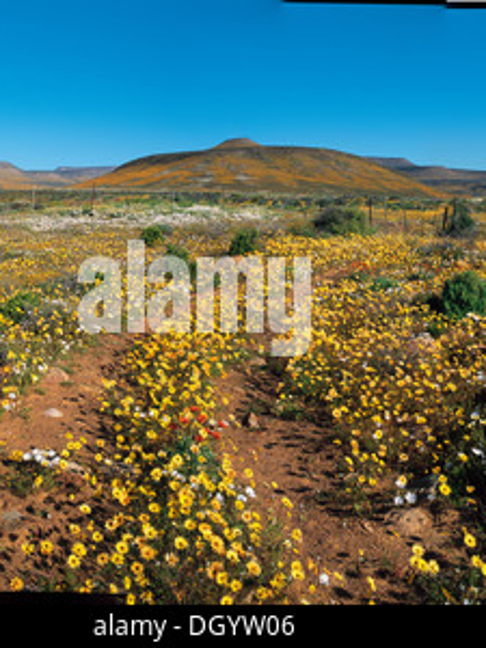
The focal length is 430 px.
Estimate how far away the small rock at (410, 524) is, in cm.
326.4
